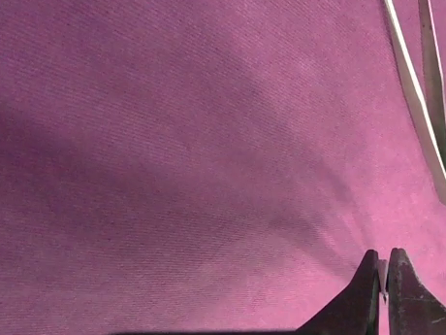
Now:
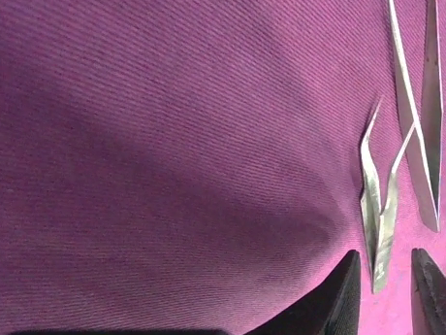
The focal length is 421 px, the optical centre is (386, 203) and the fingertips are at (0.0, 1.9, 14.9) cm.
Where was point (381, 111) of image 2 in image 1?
[381, 74]
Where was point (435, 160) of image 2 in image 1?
[442, 130]
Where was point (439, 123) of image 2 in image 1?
[440, 90]
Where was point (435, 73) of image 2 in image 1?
[431, 40]
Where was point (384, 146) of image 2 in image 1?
[387, 110]
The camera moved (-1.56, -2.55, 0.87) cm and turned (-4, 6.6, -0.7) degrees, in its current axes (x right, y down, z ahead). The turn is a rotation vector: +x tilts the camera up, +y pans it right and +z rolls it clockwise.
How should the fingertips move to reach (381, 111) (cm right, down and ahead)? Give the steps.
In image 1: (381, 74)
Lens distortion: small
Without the rotation = (381, 74) rotated by (4, -6.6, 0.7) degrees = (333, 40)
Disparity in y = 40 − 111 = -71 px
Pixels from centre = 40 − 203 = -163 px
Depth = (focal length × move down − pixels from centre × move ahead) ÷ disparity = (421 × (-2.55) − (-163) × 0.87) ÷ (-71) = (-1073.55 − (-141.81)) ÷ (-71) = -931.74 ÷ (-71) = 13.1 cm
Right of the camera = (x − centre x) × depth ÷ focal length = (381 − 386) × 13.1 ÷ 421 = -0.2 cm
Down from the camera = (y − centre y) × depth ÷ focal length = (111 − 203) × 13.1 ÷ 421 = -2.9 cm
Offset = (right, down, depth) − fingertips = (-0.2, -2.9, 13.1) − (0.0, 1.9, 14.9) = (-0.2, -4.8, -1.8) cm
Between the fingers? no
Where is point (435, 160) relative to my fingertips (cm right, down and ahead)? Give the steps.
In image 1: (442, 130)
Lens distortion: small
Without the rotation = (442, 130) rotated by (4, -6.6, 0.7) degrees = (395, 100)
Disparity in y = 100 − 160 = -60 px
Pixels from centre = 100 − 203 = -103 px
Depth = (focal length × move down − pixels from centre × move ahead) ÷ disparity = (421 × (-2.55) − (-103) × 0.87) ÷ (-60) = (-1073.55 − (-89.61)) ÷ (-60) = -983.94 ÷ (-60) = 16.4 cm
Right of the camera = (x − centre x) × depth ÷ focal length = (435 − 386) × 16.4 ÷ 421 = 1.9 cm
Down from the camera = (y − centre y) × depth ÷ focal length = (160 − 203) × 16.4 ÷ 421 = -1.7 cm
Offset = (right, down, depth) − fingertips = (1.9, -1.7, 16.4) − (0.0, 1.9, 14.9) = (1.9, -3.6, 1.5) cm
Between the fingers? no
